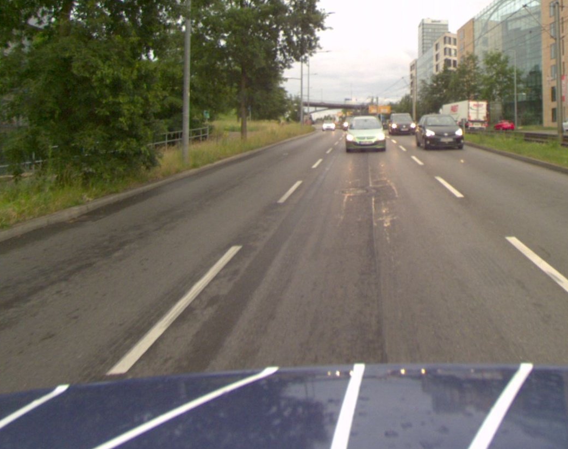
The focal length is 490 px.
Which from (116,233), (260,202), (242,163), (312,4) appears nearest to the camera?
(116,233)

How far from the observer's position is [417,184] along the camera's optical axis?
1132 cm

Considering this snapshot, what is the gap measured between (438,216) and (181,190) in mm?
6466

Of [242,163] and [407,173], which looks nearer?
[407,173]

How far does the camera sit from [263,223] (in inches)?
320

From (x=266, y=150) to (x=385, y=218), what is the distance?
16.4m

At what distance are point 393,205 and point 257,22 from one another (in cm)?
1692

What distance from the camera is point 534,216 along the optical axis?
744 centimetres

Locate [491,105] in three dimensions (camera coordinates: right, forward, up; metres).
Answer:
(27.57, 60.62, 15.13)

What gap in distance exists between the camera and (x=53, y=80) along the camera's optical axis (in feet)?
31.2

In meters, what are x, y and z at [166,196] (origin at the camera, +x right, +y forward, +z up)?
(-2.48, 11.46, 0.67)

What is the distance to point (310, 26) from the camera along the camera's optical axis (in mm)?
23324

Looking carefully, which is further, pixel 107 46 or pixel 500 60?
pixel 500 60

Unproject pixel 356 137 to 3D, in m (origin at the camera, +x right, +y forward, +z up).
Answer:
(3.19, 20.78, 3.66)

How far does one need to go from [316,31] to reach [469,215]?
19309mm

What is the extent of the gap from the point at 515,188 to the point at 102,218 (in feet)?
26.8

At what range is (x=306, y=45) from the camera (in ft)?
81.5

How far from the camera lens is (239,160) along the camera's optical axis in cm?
1896

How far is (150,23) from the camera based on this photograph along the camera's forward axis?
439 inches

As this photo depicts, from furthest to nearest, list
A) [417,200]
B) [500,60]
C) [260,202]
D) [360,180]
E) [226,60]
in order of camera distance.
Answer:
1. [500,60]
2. [226,60]
3. [360,180]
4. [260,202]
5. [417,200]

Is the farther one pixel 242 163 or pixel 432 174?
pixel 242 163

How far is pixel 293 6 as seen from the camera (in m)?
24.1

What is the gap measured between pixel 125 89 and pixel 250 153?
1107 centimetres
